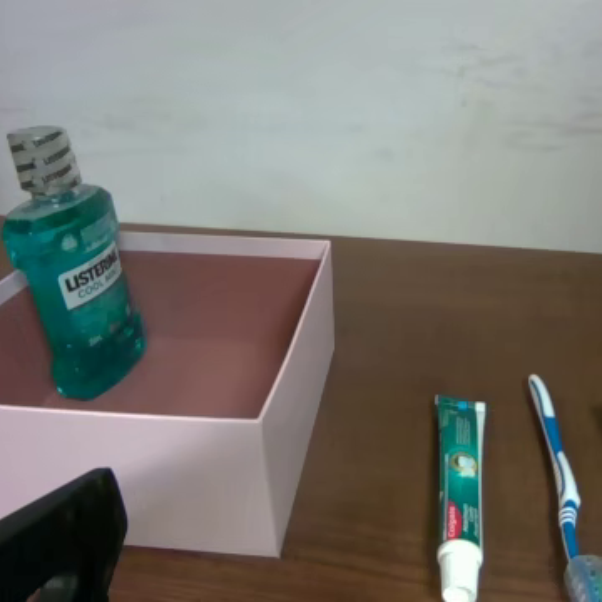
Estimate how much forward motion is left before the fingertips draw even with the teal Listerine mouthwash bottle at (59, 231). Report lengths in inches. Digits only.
9.2
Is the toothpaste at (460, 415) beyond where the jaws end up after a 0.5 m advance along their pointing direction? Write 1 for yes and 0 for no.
0
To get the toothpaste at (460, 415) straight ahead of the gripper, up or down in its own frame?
down
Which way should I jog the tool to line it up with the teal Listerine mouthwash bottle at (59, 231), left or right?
left
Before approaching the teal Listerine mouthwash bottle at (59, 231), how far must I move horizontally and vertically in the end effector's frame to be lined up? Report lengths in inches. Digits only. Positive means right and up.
-7.6, -1.0
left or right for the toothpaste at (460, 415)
right
